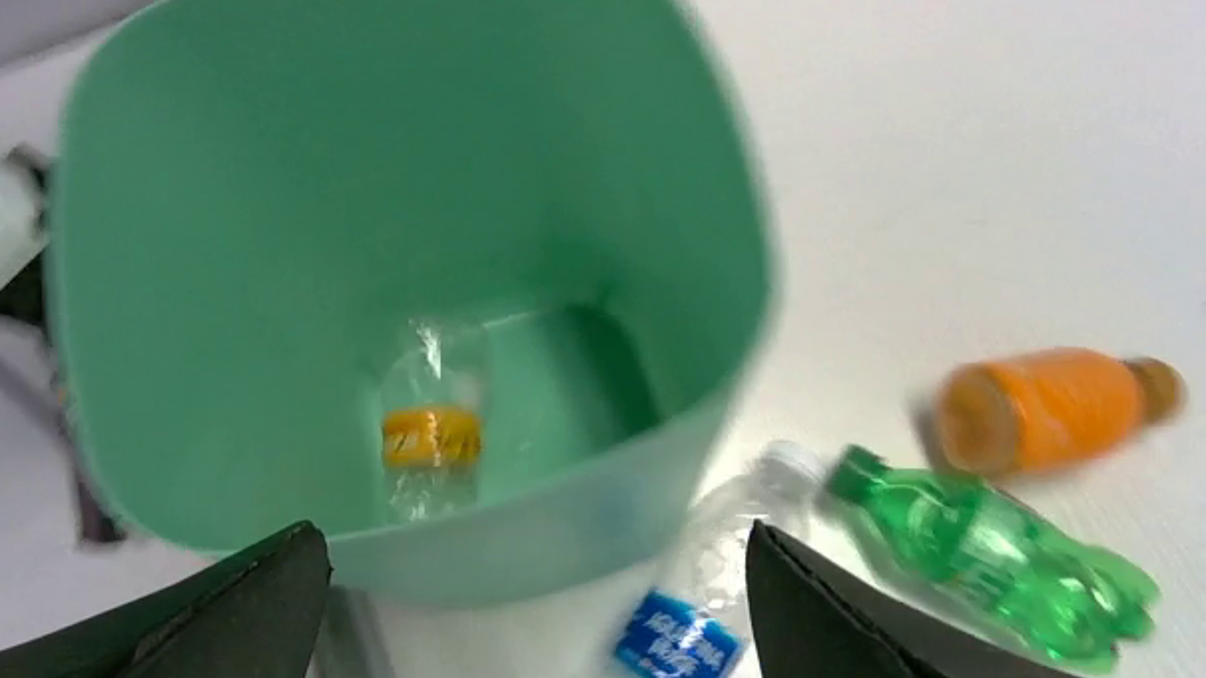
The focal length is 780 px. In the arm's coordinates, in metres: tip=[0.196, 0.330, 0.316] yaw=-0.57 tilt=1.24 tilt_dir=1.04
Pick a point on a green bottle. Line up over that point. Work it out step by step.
Green bottle: pixel (987, 553)
Where the gripper would land: (609, 672)
Gap right in the image ~ 0.185 m
Gap up in the image ~ 0.050 m
Image right, in the arm's axes = (cos(yaw), sin(yaw)) = (cos(-0.57), sin(-0.57)) = (0.842, -0.540)
Image up, in the arm's axes = (-sin(yaw), cos(yaw)) = (0.540, 0.842)
Move = gap right * image right + gap up * image up = 0.185 * (0.842, -0.540) + 0.050 * (0.540, 0.842) = (0.183, -0.058) m
Target = tip + move = (0.196, 0.330) + (0.183, -0.058) = (0.379, 0.272) m
Distance to move = sqrt(0.183**2 + (-0.058)**2) = 0.192 m
Lined up before moving (within 0.02 m)? 0.192 >= 0.02, so no
